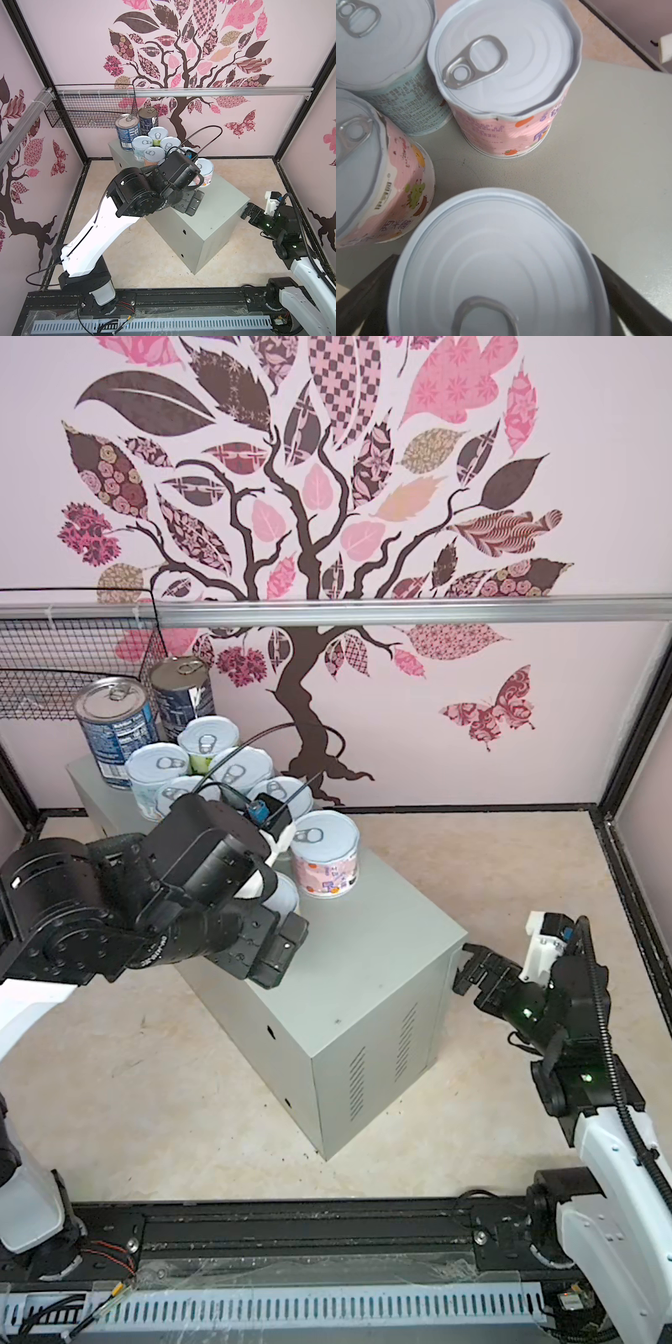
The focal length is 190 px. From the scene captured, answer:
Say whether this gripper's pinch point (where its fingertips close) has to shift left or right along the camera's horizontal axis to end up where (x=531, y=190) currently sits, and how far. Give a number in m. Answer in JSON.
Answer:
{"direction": "right", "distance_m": 0.027}

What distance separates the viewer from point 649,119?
5.71 inches

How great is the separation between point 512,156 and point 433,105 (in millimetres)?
64

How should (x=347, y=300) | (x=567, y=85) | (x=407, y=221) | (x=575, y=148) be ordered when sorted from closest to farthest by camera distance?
1. (x=347, y=300)
2. (x=567, y=85)
3. (x=407, y=221)
4. (x=575, y=148)

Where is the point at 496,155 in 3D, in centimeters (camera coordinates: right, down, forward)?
(-0.6, -0.9, 13.7)

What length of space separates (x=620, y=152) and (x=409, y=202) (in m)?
0.144

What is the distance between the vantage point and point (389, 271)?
81 mm

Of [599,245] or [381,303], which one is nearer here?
[381,303]

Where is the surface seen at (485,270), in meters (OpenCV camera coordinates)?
(-0.007, 0.036, 0.072)

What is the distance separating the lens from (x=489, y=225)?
0.076 m

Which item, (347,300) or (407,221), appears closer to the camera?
(347,300)

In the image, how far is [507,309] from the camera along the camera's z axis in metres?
0.068

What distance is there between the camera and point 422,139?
14.6cm

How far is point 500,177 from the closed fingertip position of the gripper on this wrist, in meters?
0.059

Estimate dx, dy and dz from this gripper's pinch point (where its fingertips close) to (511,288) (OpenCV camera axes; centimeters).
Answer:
(1.1, -0.6, -2.5)

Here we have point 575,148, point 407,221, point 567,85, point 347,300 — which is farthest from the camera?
point 575,148

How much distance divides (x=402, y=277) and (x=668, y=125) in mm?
186

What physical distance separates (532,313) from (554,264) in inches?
0.69

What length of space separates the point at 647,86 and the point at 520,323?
17.3 centimetres

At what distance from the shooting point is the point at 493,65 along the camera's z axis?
88 millimetres

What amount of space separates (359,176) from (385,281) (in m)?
0.044

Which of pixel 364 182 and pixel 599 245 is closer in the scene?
pixel 364 182

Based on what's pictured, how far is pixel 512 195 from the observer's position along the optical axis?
7.9 cm

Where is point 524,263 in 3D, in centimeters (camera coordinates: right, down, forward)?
(0.7, 3.4, 7.4)

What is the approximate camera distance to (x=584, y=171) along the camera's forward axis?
0.137 m

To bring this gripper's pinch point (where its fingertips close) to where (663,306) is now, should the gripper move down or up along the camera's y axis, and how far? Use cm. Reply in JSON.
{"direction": "down", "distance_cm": 2.8}

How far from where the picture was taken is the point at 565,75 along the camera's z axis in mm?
86
